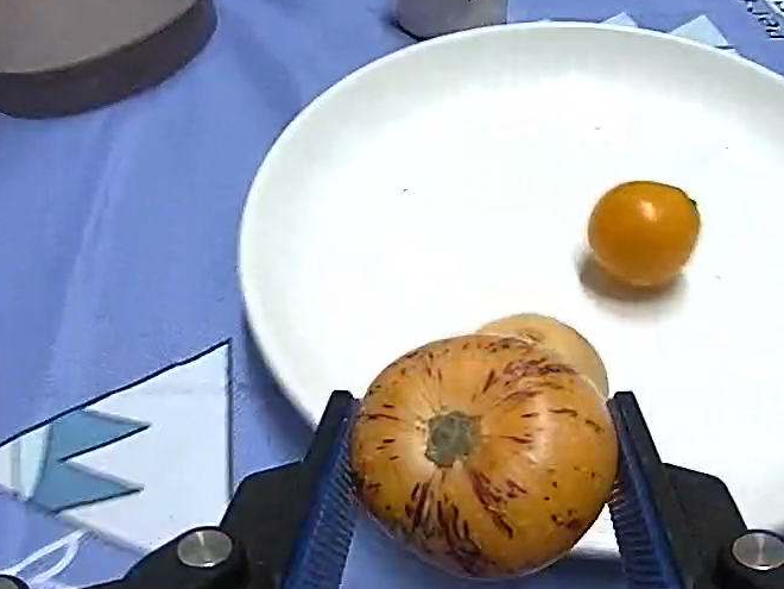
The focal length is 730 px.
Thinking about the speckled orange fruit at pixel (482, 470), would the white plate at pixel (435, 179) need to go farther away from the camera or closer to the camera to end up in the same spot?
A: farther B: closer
B
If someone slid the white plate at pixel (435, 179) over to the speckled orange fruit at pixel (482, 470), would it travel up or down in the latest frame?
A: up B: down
B
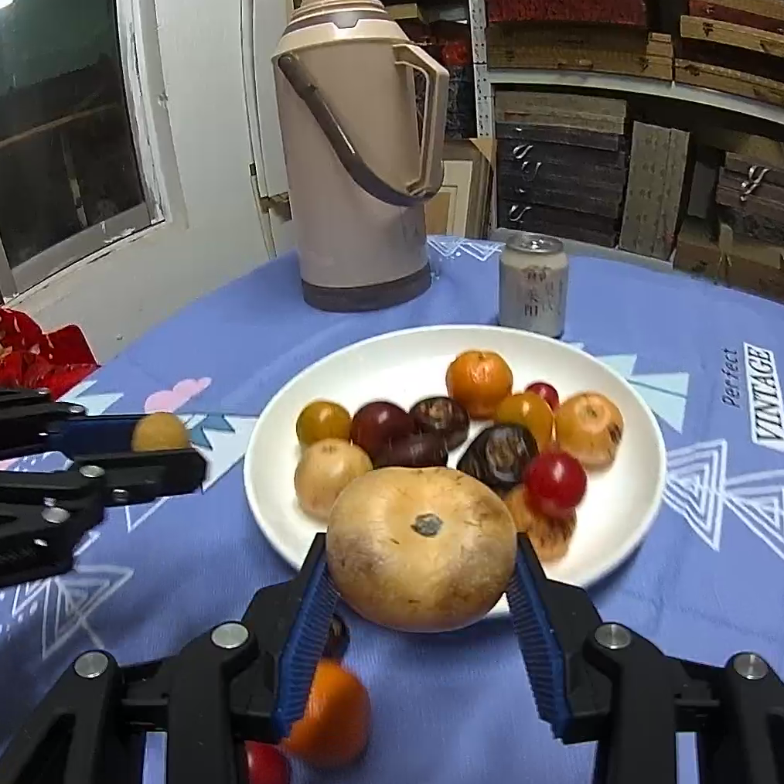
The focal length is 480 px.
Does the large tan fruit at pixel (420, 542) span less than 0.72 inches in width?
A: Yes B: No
B
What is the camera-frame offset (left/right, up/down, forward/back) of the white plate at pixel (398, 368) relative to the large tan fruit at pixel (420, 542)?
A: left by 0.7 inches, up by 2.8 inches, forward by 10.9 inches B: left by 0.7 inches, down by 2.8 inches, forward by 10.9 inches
A
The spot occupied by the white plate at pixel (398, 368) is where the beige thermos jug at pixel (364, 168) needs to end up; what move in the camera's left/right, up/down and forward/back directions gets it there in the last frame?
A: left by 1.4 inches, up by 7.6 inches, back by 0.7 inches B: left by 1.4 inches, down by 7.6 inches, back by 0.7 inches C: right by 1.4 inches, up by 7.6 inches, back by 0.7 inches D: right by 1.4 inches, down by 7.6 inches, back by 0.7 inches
D
